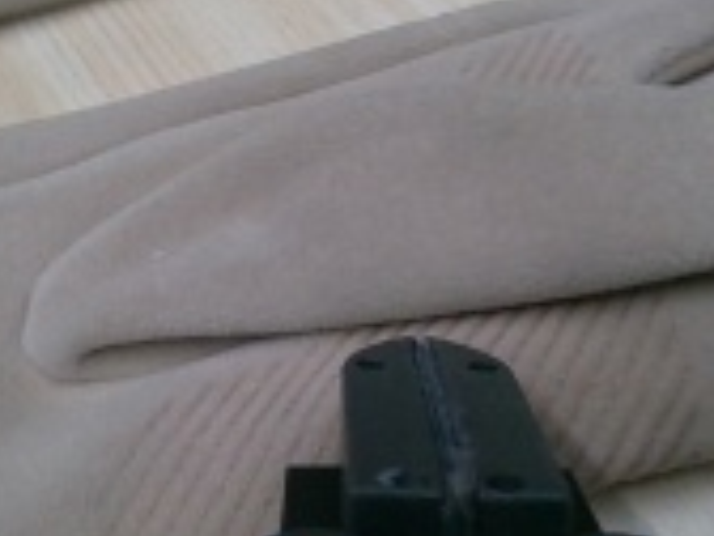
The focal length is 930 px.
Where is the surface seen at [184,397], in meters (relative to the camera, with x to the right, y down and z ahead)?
(-0.019, 0.014, 0.101)

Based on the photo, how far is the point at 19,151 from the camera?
14.9cm

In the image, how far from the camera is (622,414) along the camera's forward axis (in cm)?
9.7

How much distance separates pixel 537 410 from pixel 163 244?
5.1 cm

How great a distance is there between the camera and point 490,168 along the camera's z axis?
0.109 m

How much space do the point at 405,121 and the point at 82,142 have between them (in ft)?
0.194

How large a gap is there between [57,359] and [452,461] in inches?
2.23

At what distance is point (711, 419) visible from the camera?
98mm

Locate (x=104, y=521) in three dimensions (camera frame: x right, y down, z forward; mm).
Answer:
(-27, 27, 95)

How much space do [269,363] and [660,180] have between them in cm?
4.7

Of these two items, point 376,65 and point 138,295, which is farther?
point 376,65

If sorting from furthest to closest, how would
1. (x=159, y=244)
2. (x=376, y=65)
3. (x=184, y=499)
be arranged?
1. (x=376, y=65)
2. (x=159, y=244)
3. (x=184, y=499)

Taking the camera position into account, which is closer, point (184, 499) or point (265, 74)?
point (184, 499)

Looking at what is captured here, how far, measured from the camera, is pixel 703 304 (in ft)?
0.328

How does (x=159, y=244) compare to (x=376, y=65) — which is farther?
(x=376, y=65)

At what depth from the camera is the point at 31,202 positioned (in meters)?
0.136

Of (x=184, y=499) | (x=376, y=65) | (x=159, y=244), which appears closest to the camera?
(x=184, y=499)

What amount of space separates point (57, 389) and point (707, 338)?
75mm

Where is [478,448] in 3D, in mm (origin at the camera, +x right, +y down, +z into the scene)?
(10, 15, 78)

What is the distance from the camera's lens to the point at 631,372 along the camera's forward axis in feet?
0.323

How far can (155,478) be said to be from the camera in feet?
0.316

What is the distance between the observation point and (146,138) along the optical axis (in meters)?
0.143

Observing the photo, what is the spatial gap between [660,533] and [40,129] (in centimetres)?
11.3
